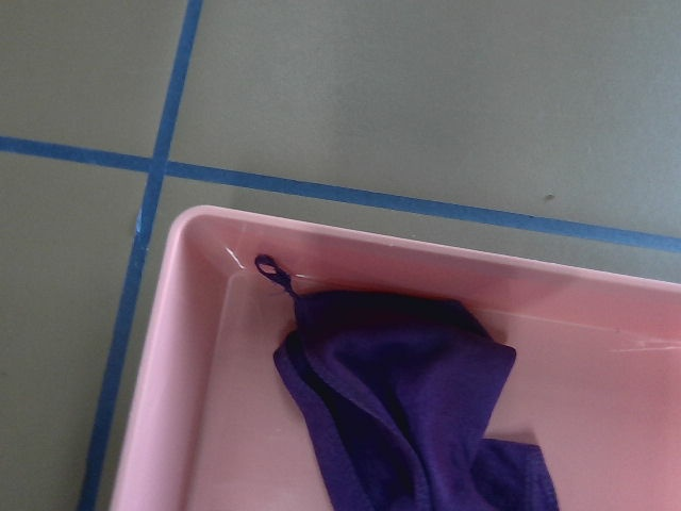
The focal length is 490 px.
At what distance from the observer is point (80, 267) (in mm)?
304

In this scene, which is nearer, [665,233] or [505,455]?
[505,455]

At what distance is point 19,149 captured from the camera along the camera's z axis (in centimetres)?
31.5

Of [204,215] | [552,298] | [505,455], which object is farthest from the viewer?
[505,455]

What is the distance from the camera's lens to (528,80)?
35.1 cm

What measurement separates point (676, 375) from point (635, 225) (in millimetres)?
101

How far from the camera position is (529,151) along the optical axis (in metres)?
0.341

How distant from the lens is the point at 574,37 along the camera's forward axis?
36.1 centimetres

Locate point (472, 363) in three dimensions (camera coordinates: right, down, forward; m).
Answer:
(0.074, 0.061, 0.274)

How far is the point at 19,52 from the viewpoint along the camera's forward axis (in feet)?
1.073

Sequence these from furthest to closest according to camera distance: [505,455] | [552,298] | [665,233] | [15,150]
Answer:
[665,233]
[15,150]
[505,455]
[552,298]

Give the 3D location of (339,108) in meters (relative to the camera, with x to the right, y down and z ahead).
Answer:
(-0.001, -0.100, 0.337)

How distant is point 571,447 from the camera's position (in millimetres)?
293

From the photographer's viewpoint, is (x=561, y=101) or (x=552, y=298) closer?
(x=552, y=298)

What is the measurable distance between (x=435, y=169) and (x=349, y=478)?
0.662ft

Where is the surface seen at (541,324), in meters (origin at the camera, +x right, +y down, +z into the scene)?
(0.124, 0.044, 0.305)

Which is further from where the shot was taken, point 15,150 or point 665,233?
point 665,233

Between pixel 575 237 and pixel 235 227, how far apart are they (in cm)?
23.2

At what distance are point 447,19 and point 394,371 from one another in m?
0.253

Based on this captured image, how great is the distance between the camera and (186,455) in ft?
0.888

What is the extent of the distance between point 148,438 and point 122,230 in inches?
5.89

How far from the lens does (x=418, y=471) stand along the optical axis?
25.1cm

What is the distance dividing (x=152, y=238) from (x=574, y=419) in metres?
0.282
